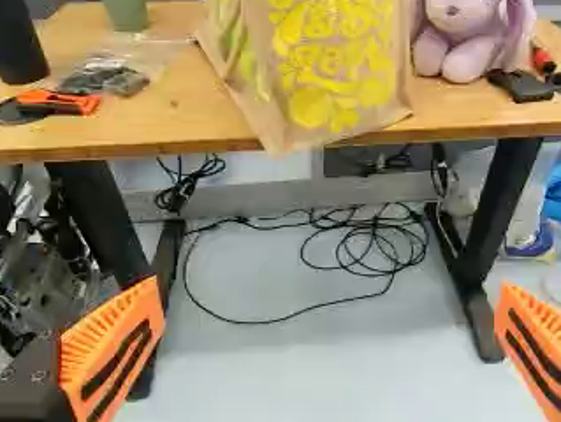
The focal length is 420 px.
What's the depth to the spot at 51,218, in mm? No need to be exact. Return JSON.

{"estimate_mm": 1012}

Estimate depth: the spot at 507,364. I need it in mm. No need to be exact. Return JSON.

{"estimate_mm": 1017}

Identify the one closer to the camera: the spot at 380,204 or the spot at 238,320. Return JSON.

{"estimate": "spot at 238,320"}

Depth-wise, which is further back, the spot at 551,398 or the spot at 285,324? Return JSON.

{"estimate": "spot at 285,324"}

